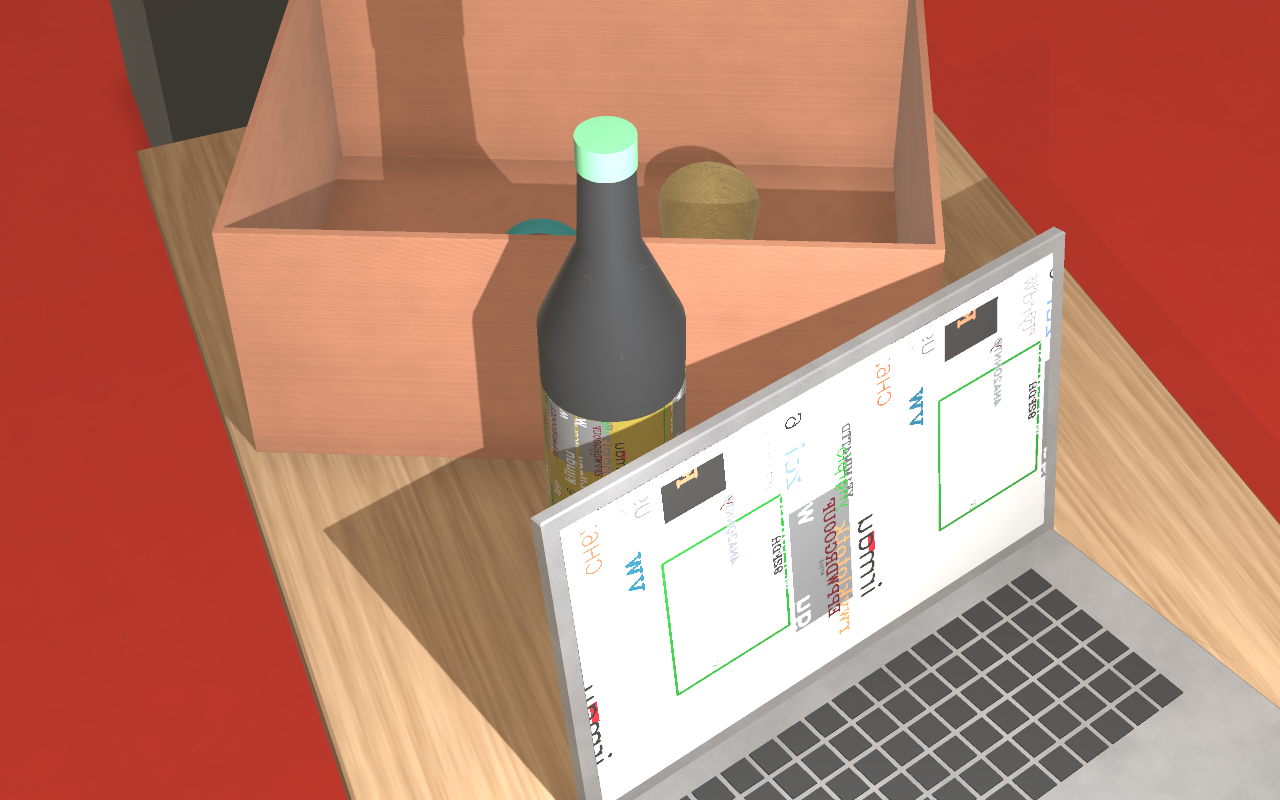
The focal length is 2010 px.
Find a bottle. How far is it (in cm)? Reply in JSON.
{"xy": [608, 327], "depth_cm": 98.5}
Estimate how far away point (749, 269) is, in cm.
109.8
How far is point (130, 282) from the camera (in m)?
2.72
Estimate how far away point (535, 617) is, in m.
1.12
